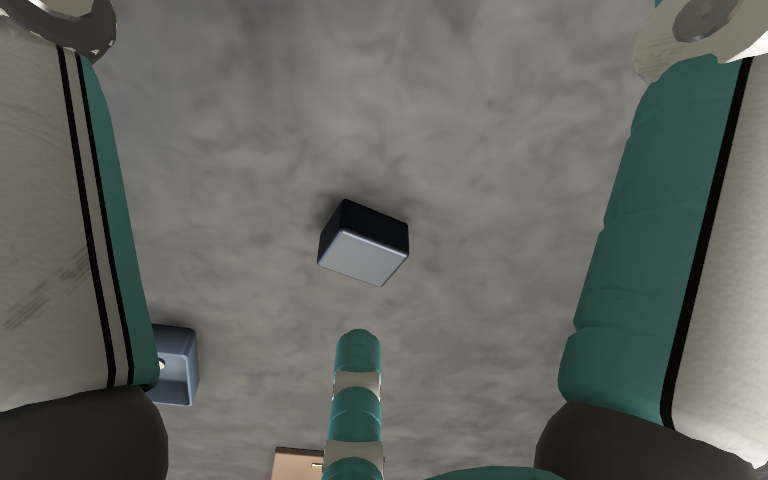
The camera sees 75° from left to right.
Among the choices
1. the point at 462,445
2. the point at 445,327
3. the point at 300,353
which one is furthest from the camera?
the point at 462,445

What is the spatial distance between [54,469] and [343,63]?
9.41 inches

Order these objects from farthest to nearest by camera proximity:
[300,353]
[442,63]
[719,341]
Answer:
[300,353] > [442,63] > [719,341]

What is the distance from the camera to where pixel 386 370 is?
463 millimetres

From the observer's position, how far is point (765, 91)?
4.9cm

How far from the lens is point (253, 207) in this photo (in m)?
0.322

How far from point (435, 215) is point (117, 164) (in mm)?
277

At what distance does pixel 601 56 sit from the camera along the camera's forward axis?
24.9 cm

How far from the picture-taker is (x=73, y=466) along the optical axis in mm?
39

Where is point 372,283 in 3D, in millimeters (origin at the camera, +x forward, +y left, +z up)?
(328, 7, -28)

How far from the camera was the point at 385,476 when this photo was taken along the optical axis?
652mm

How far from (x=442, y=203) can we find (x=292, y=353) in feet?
0.694

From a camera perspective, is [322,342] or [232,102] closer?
[232,102]

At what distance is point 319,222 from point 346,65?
111mm

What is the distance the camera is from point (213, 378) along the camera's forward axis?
0.476 m

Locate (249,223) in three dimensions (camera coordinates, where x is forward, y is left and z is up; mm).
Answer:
(332, 88, 11)

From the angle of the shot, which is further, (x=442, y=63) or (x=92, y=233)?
(x=442, y=63)

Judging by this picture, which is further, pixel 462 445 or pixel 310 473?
pixel 310 473

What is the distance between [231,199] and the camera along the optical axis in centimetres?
31.7

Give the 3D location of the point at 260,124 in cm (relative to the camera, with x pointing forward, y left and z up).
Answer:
(27.8, 6.8, 6.4)

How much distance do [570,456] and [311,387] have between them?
467mm

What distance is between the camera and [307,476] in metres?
0.629

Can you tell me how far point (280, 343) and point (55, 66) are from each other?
40.1cm
